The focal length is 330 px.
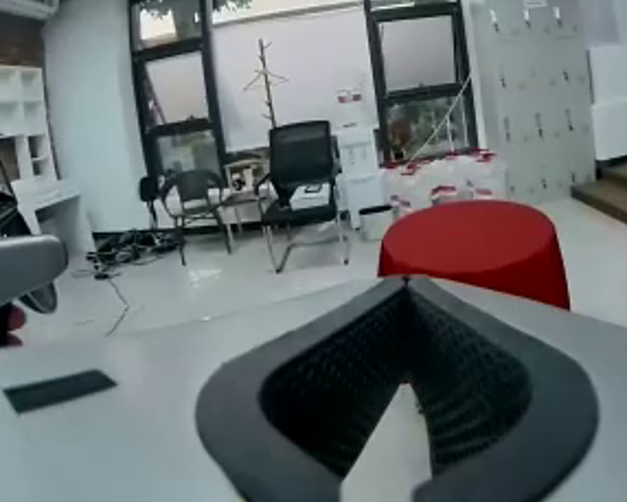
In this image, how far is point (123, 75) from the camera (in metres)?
3.11

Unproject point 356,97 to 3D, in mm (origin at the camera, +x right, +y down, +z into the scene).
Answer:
(297, -1178, 2395)

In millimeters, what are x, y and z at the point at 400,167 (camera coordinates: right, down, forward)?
(688, -653, 2580)

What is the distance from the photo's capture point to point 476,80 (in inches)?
95.63

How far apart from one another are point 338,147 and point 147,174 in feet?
7.52

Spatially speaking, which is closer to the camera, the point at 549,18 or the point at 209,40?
the point at 549,18

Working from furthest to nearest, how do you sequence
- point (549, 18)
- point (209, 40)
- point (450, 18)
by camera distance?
point (209, 40)
point (450, 18)
point (549, 18)

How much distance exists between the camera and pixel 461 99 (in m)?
2.70

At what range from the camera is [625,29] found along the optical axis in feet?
5.79

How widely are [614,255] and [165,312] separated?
267.6 centimetres

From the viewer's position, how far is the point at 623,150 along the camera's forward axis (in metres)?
1.93

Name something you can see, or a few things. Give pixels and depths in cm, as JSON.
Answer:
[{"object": "red tablecloth", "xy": [472, 248], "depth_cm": 78.6}]

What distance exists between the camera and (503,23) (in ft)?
5.77

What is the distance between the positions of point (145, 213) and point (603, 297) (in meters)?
3.85

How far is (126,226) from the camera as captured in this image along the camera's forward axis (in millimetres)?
3602

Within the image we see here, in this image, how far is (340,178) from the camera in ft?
8.89

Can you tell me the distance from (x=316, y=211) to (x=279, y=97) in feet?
5.10

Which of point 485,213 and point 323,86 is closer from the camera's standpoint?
point 485,213
